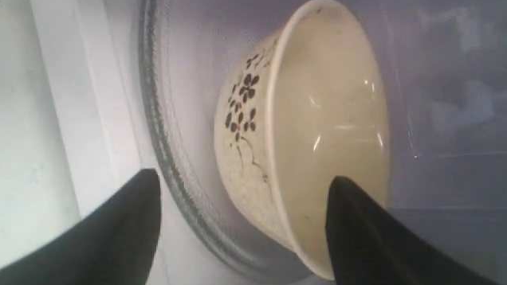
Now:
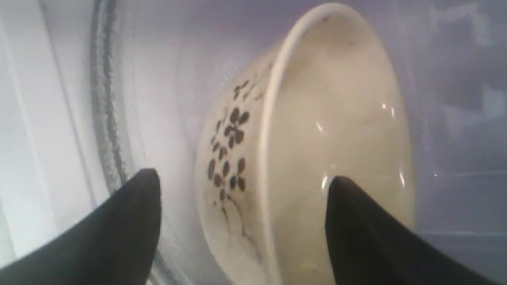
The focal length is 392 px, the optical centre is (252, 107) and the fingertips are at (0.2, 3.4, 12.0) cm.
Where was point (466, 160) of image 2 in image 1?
[446, 144]
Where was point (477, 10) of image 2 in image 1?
[467, 14]
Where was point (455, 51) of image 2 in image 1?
[441, 49]
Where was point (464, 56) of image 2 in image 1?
[449, 54]
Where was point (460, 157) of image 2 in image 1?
[440, 142]
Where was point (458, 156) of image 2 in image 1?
[439, 141]
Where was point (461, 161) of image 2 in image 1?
[442, 145]
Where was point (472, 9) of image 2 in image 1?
[460, 13]
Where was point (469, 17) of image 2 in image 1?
[454, 19]
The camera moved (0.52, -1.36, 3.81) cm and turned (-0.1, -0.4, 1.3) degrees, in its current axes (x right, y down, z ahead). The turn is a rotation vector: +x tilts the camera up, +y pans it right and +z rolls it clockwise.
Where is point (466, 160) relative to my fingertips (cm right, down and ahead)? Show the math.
In image 1: (446, 144)
Lens distortion: small
With the camera's turn undone = (446, 144) rotated by (0.1, 0.4, -1.3) degrees = (450, 139)
Parallax in y = 139 − 160 = -21 px
Pixels from centre = 139 − 107 = 32 px
Depth = (focal length × move down − pixels from centre × move ahead) / parallax = (392 × (-1.36) − 32 × 3.81) / (-21) = (-533.12 − 121.92) / (-21) = -655.04 / (-21) = 31.2 cm
Right of the camera ≈ 16.8 cm
Down from the camera ≈ 4.2 cm
Offset = (right, down, depth) − fingertips = (16.8, 4.2, 31.2) − (0.2, 3.4, 12.0) = (16.6, 0.8, 19.2) cm
Between the fingers? no
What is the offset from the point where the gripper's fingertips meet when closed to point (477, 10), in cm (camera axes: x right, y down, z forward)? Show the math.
In image 1: (467, 14)
Lens distortion: small
With the camera's turn undone = (467, 14) rotated by (0.1, 0.4, -1.3) degrees = (468, 8)
Parallax in x = 468 − 477 = -9 px, too small to triangulate
Estimated depth ≈ 29.7 cm
Right of the camera ≈ 16.8 cm
Down from the camera ≈ -7.2 cm
Offset = (right, down, depth) − fingertips = (16.8, -7.2, 29.7) − (0.2, 3.4, 12.0) = (16.6, -10.6, 17.7) cm
Between the fingers? no
